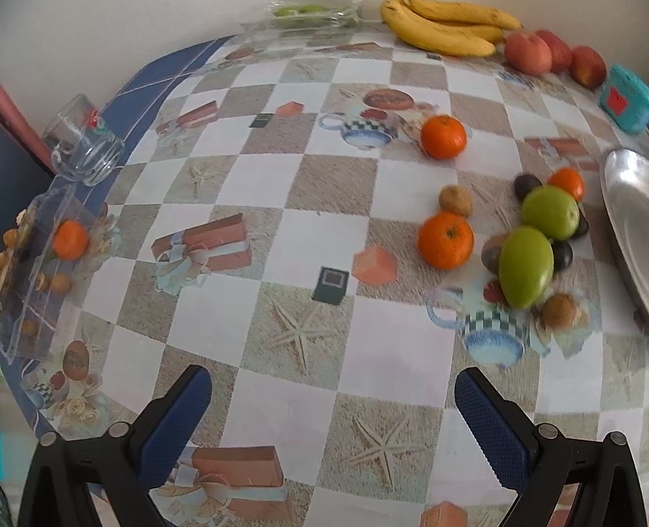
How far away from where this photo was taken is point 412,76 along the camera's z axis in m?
0.28

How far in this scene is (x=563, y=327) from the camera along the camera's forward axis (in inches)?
5.62

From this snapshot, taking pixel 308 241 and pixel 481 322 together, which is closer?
pixel 481 322

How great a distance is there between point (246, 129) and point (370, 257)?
0.642 feet

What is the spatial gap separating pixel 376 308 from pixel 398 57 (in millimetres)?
327

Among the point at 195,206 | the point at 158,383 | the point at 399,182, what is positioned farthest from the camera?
the point at 195,206

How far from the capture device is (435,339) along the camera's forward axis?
0.17 metres

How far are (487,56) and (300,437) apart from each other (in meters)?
0.51

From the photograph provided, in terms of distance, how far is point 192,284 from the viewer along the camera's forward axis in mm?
211

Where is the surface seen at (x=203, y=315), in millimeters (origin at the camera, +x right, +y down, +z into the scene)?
(-88, 37, 199)

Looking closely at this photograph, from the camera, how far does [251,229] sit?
0.731 ft

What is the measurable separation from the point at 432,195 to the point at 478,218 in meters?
0.04

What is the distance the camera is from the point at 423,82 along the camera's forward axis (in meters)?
0.28

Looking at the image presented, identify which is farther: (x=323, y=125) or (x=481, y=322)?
(x=323, y=125)

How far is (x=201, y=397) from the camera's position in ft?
0.31

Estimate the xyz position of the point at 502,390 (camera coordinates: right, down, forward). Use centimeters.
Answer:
(11.1, 7.8, 14.7)

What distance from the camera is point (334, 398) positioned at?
6.42 inches

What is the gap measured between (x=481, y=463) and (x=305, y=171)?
0.25m

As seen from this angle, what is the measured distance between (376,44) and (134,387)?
49.6 cm

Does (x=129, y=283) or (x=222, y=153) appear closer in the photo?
(x=129, y=283)

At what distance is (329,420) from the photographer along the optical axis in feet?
0.52

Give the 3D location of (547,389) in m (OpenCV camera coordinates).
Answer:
(0.148, 0.081, 0.139)

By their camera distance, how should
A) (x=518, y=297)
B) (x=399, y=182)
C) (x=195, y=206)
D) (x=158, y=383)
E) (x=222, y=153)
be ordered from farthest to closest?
(x=222, y=153)
(x=195, y=206)
(x=399, y=182)
(x=158, y=383)
(x=518, y=297)
